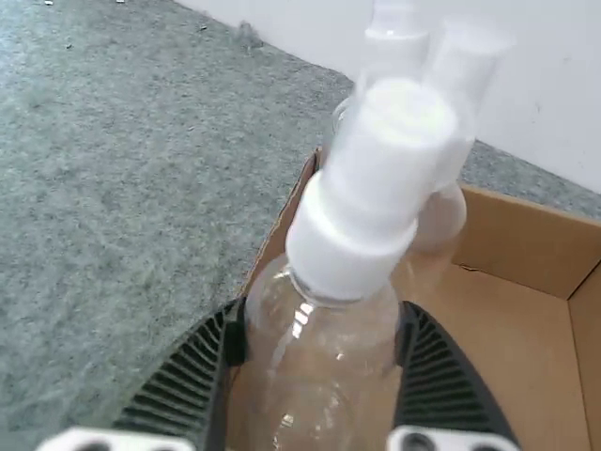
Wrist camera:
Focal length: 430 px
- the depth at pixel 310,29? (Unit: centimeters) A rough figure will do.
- roughly 39 cm
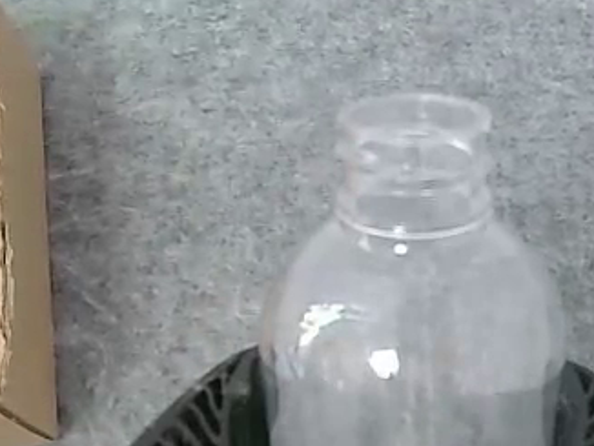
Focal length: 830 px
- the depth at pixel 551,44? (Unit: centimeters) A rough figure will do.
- roughly 33 cm
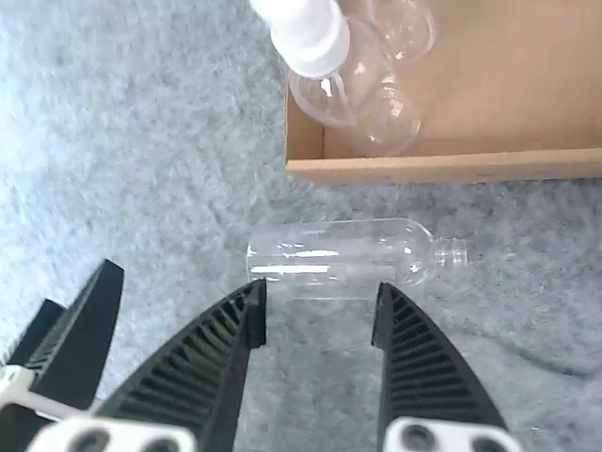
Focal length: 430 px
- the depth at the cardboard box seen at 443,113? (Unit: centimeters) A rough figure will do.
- roughly 23 cm
